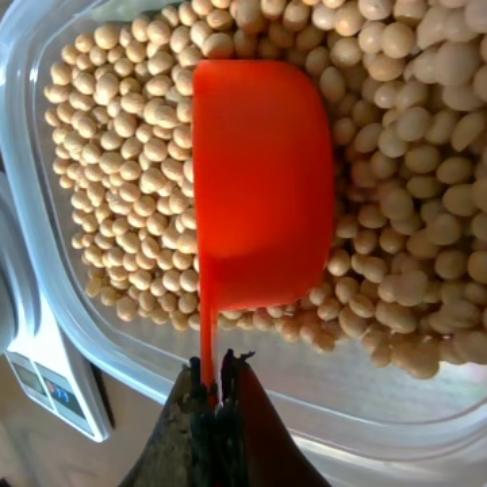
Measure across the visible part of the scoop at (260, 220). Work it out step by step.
True span ≈ 3.0 cm
Edges: (198, 223), (332, 218)
Span in pixels = sqrt((332 - 198)^2 + (223 - 218)^2) = 134 px
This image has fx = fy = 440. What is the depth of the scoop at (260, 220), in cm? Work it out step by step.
Depth = focal length * true span / span in pixels = 440 * 3.0 / 134 = 9.9 cm
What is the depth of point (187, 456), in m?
0.06
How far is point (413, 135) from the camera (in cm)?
8.2
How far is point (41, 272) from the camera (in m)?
0.16
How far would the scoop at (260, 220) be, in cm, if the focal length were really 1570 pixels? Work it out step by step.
Depth = focal length * true span / span in pixels = 1570 * 3.0 / 134 = 35.1 cm
